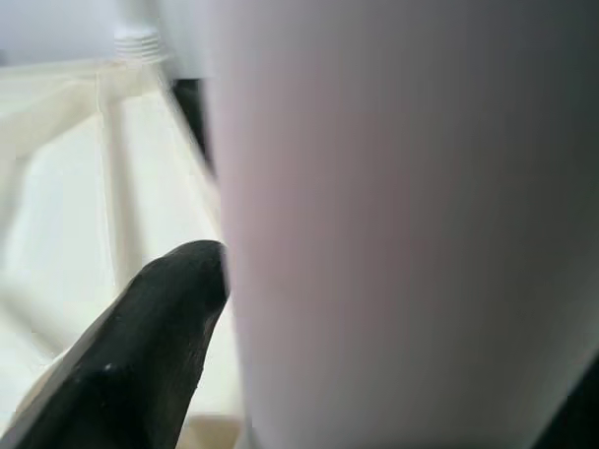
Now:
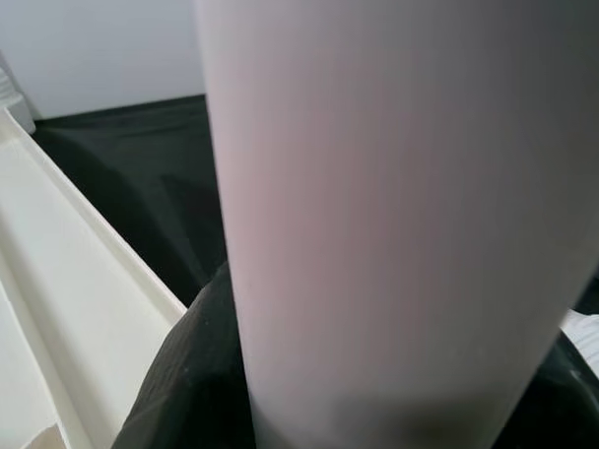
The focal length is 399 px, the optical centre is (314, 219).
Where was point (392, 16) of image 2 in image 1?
out of view
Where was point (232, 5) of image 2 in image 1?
out of view
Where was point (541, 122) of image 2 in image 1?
out of view
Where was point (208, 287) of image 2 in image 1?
on the gripper
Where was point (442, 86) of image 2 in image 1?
out of view
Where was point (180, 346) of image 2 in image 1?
on the gripper
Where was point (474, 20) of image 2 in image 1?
out of view
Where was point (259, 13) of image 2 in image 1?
out of view
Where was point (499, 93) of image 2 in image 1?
out of view
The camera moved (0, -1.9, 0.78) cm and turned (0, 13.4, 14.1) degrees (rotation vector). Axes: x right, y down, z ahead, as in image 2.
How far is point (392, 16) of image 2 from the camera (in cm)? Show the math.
In image 1: out of view, so can't triangulate
Depth by eye: about 4.0 cm
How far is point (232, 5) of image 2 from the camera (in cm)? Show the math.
In image 1: out of view, so can't triangulate
Depth by eye: about 4.2 cm
